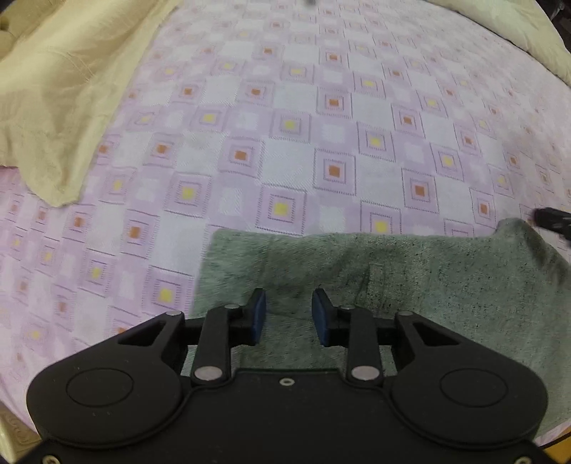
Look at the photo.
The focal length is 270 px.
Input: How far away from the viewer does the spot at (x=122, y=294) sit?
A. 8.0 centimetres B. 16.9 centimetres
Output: B.
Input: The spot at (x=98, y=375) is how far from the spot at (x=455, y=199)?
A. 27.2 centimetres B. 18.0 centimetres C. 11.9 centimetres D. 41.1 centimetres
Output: A.
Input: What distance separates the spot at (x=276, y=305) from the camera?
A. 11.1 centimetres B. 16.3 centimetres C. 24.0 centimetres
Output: B.
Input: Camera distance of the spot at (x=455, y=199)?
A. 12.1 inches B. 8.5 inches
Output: B.
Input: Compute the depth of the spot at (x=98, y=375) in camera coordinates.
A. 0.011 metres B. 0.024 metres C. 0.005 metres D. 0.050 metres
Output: D.
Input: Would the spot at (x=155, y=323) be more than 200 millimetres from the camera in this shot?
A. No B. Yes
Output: A.
